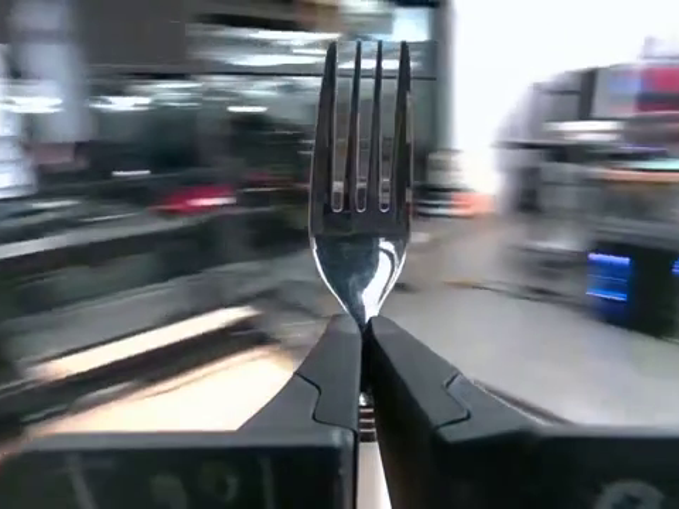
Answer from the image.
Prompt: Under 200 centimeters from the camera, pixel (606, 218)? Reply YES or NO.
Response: NO

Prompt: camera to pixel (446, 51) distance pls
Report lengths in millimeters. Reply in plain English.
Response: The z-distance from the camera to pixel (446, 51) is 4358 millimeters.

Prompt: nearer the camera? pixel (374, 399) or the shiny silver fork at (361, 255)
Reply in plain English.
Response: Of pixel (374, 399) and the shiny silver fork at (361, 255), the lower depth value goes to pixel (374, 399).

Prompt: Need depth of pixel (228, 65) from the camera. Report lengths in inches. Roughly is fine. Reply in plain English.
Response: The estimated depth of pixel (228, 65) from the camera is 143 inches.

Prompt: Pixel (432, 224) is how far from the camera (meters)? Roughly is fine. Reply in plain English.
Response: The range from the camera to pixel (432, 224) is 4.73 meters.

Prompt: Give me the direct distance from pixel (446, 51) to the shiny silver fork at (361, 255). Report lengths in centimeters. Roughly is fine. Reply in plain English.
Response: distance from pixel (446, 51) to the shiny silver fork at (361, 255) is roughly 476 centimeters

